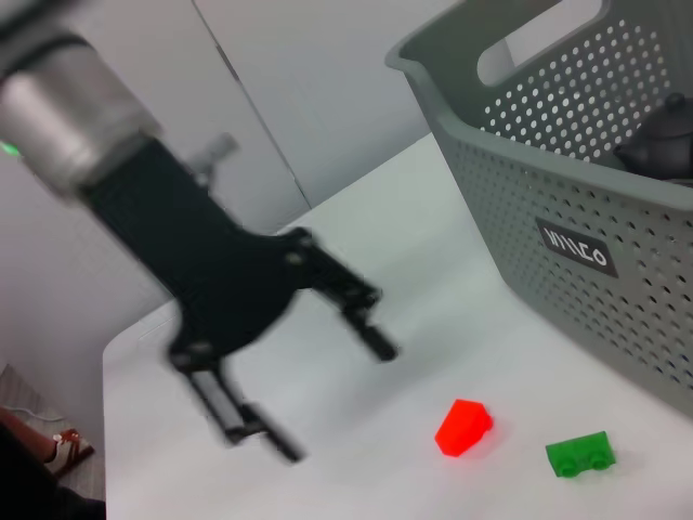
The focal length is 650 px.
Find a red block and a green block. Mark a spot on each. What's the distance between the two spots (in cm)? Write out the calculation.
Red block: pixel (465, 427), depth ≈ 39.0 cm
Green block: pixel (580, 455), depth ≈ 34.2 cm
Gap in the image plane ≈ 5.2 cm
Depth gap = 39.0 - 34.2 = 4.8 cm
Distance = sqrt(gap in the image plane^2 + depth gap^2) = sqrt(5.2^2 + 4.8^2) = 7.1 cm
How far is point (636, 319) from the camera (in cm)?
31.7
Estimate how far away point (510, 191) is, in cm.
36.0
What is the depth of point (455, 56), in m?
0.457
